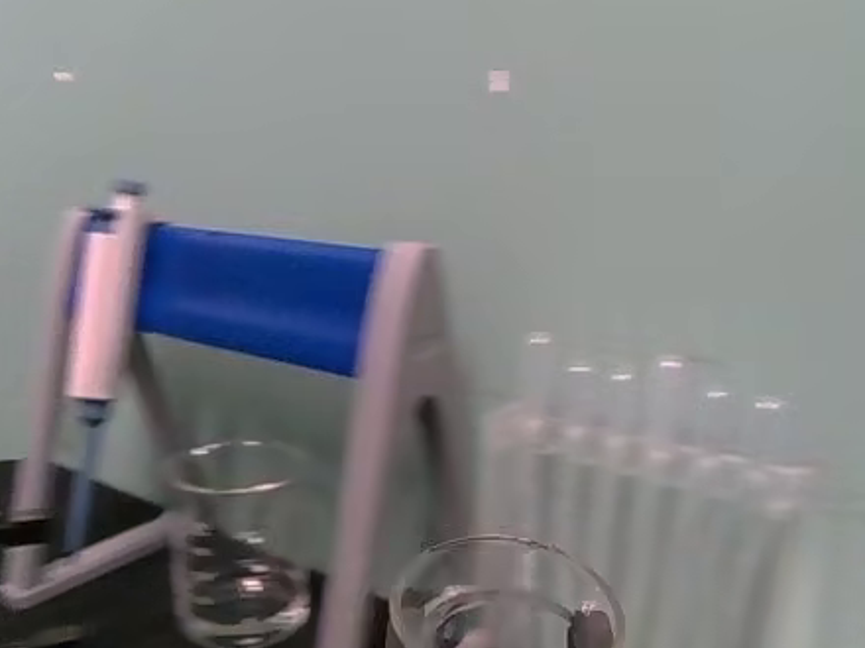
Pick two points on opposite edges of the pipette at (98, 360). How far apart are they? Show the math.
Real size ~ 23.5 cm
Opposite edges: (73, 551), (121, 185)
Apparent size = sqrt((121 - 73)**2 + (551 - 185)**2) = 369 px
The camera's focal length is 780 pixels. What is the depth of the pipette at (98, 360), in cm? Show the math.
Depth = focal length * real size / apparent size = 780 * 23.5 / 369 = 49.7 cm
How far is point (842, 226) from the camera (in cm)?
35.6
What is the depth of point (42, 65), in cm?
65.6
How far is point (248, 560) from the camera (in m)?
0.491
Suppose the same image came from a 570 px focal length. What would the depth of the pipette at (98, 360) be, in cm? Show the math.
Depth = focal length * real size / apparent size = 570 * 23.5 / 369 = 36.3 cm
